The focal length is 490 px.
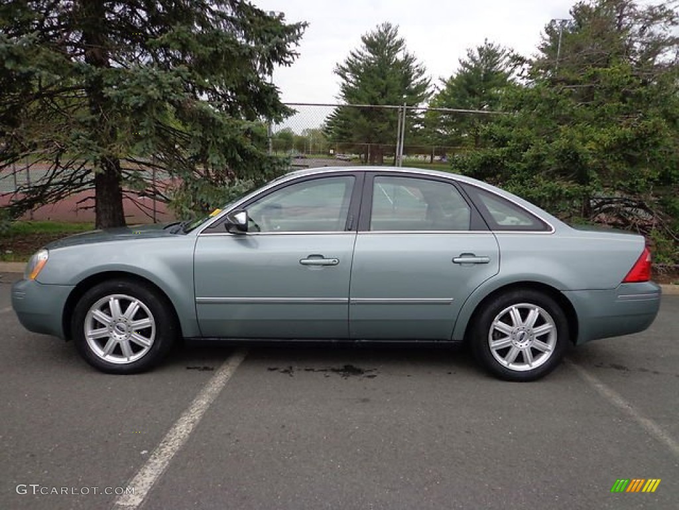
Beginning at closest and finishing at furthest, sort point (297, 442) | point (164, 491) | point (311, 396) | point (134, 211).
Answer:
point (164, 491)
point (297, 442)
point (311, 396)
point (134, 211)

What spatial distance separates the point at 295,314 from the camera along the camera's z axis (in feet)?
11.8

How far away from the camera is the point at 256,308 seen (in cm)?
359

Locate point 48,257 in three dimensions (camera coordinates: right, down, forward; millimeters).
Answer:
(-2142, 17, 3633)

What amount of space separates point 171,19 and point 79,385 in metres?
6.01

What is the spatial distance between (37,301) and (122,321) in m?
0.64

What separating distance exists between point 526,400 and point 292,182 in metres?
2.30

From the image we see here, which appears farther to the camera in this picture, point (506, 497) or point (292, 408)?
point (292, 408)

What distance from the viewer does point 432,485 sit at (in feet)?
8.04

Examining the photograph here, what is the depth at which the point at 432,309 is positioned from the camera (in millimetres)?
3586

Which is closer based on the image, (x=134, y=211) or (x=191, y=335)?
(x=191, y=335)

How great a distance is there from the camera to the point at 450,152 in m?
13.6

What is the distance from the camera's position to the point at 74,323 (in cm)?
360

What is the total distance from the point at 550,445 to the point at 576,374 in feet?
4.06

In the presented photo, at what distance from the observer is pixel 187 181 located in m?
7.18

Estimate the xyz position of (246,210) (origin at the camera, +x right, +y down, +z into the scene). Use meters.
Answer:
(-0.70, -0.33, 3.71)

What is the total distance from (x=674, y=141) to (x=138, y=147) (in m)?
7.27

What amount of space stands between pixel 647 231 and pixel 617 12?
5275 mm

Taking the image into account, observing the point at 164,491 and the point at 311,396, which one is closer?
the point at 164,491

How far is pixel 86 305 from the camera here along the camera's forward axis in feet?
11.7

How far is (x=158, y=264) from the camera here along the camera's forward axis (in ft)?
11.6

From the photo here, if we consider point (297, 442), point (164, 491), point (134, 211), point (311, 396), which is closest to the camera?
point (164, 491)

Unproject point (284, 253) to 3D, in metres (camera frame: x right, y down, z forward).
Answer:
(-0.39, -0.01, 3.55)
